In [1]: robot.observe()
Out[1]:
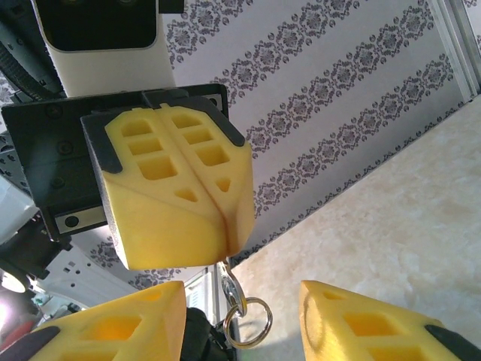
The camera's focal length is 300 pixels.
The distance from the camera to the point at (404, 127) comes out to 72.5 centimeters.
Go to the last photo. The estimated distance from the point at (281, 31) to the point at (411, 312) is 65.0 centimeters.
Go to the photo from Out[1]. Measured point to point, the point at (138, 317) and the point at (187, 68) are 62.2 centimeters apart.
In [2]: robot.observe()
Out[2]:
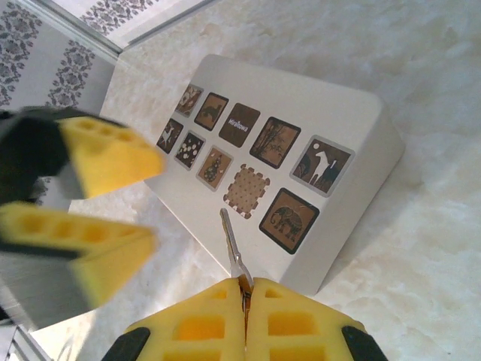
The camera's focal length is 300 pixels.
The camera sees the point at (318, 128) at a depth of 23.1 centimeters.
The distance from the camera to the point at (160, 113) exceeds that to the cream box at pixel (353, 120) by 34.7 centimeters.
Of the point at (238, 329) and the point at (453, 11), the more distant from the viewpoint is the point at (453, 11).
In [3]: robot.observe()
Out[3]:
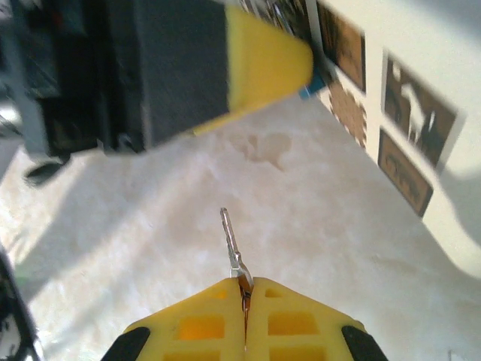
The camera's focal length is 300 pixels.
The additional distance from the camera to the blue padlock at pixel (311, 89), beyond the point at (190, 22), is 2.8 centimeters.
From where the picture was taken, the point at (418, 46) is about 6.7 centimeters away.
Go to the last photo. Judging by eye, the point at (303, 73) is 11.5 centimeters from the camera.
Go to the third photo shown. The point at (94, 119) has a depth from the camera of 11.3 centimeters.
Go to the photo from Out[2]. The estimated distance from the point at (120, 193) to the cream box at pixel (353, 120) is 47.7 centimeters.
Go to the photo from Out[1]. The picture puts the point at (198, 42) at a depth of 60.5 centimeters.
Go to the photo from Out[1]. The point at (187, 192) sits 8.6 centimeters from the camera.
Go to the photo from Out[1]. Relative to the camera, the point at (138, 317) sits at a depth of 7.0 centimeters.
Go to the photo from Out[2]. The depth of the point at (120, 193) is 56.8 centimeters.
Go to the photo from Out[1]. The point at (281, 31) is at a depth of 61.6 centimeters.
